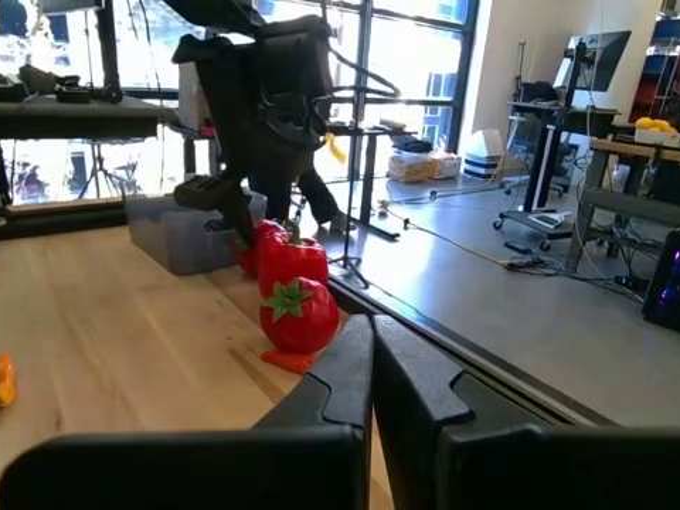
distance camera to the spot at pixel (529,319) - 2.36 metres
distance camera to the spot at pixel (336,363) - 0.08 metres
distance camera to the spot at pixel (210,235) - 0.55 metres
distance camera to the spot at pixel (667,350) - 2.14 metres
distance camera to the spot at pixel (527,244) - 3.43 metres
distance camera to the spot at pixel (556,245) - 3.40 metres
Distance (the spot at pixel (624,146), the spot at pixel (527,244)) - 1.03 metres
